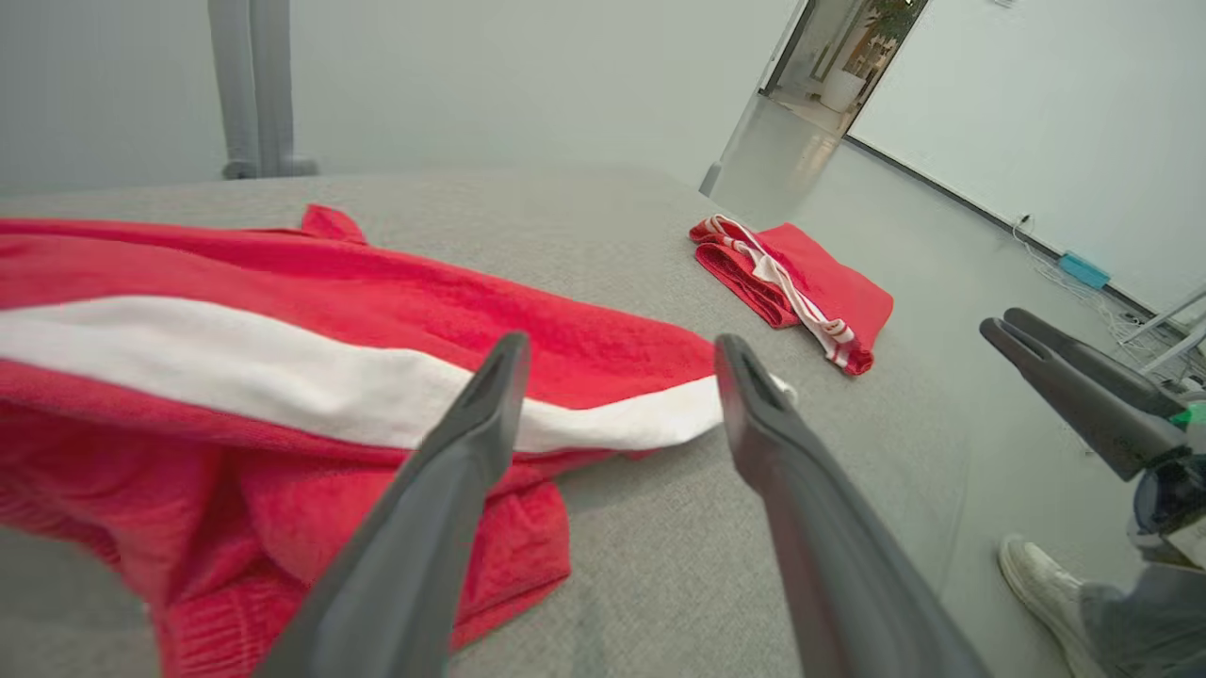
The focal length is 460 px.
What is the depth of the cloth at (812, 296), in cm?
40.9
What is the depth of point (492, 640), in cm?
15.4
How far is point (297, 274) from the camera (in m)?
0.166
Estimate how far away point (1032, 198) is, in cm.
256.3
